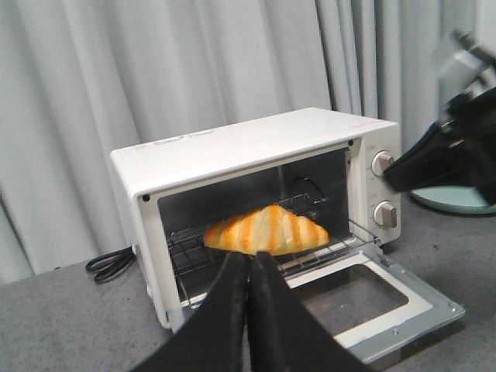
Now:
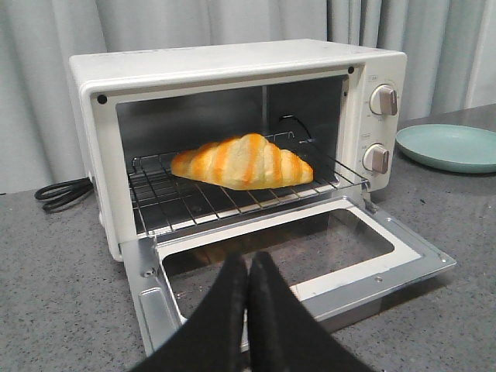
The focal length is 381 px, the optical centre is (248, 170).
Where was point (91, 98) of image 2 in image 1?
[138, 200]
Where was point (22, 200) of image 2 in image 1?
[75, 272]
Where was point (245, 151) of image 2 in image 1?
[266, 223]
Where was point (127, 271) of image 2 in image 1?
hidden
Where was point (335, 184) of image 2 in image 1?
[351, 243]
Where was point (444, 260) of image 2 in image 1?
[454, 309]
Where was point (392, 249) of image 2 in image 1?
[407, 301]
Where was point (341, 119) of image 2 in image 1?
[349, 182]
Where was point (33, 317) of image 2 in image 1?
out of view
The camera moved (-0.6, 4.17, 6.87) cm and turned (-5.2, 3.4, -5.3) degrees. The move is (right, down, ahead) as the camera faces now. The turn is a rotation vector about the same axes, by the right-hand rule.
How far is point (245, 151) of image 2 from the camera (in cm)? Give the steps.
Same point in image 1: (266, 223)
Lens distortion: small
With the camera's turn undone = (266, 223) rotated by (5.2, -3.4, 5.3) degrees = (240, 188)
Shift in y = 188 - 151 = 37 px
Pixels from centre = 188 - 170 = 18 px
Depth = (focal length * move down - pixels from centre * move ahead) / shift = (381 * 4.17 - 18 * 6.87) / 37 = (1588.77 - 123.66) / 37 = 1465.11 / 37 = 39.6 cm
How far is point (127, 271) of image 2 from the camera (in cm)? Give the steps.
Same point in image 1: hidden, so can't triangulate
Estimated depth ≈ 35.8 cm
